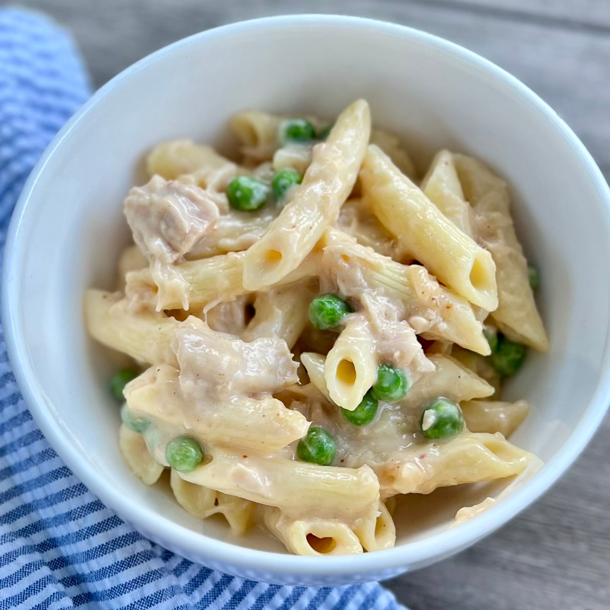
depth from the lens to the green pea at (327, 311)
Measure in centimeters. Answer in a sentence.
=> The camera is separated from the green pea at (327, 311) by 26.5 centimeters.
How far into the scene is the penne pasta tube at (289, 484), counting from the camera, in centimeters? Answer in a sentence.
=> The penne pasta tube at (289, 484) is at a depth of 25.7 centimeters.
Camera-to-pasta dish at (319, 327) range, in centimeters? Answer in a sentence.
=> The pasta dish at (319, 327) has a depth from the camera of 26.9 centimeters.
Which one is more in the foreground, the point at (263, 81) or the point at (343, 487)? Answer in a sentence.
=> Weighing the point at (263, 81) against the point at (343, 487) for camera distance, the nearer is the point at (343, 487).
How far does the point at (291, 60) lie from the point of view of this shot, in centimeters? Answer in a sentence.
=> The picture puts the point at (291, 60) at a depth of 29.5 centimeters.
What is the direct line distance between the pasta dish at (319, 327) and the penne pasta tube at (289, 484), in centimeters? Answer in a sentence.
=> A string stretched from the pasta dish at (319, 327) to the penne pasta tube at (289, 484) would measure 3.8 centimeters.
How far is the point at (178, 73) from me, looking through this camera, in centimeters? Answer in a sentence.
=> The z-distance from the camera to the point at (178, 73) is 28.8 centimeters.
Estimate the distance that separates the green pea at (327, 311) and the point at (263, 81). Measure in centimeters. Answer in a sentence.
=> A string stretched from the green pea at (327, 311) to the point at (263, 81) would measure 7.1 centimeters.
